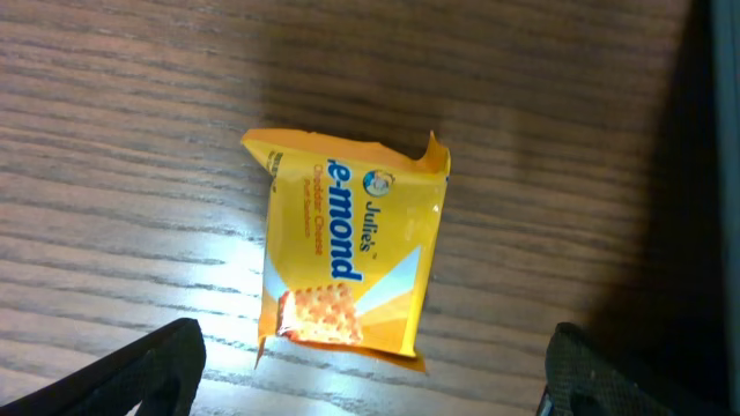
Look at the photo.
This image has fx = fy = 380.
Range to the yellow cracker packet at column 347, row 261 in cm? Leave out the unit.
10.7

Guess how far the surface at column 125, row 313 is from the lens. Answer in cm. Leave out the unit.
13.7

depth of the surface at column 66, row 361
Answer in cm. Leave out the unit.
14.1

From where this photo was taken, how far away is the surface at column 360, row 117 in cm? Leave out the unit.
12.3

How far is the surface at column 125, row 313 away from the yellow cracker packet at column 347, row 261 in cm? Leave out the unit.
9.2

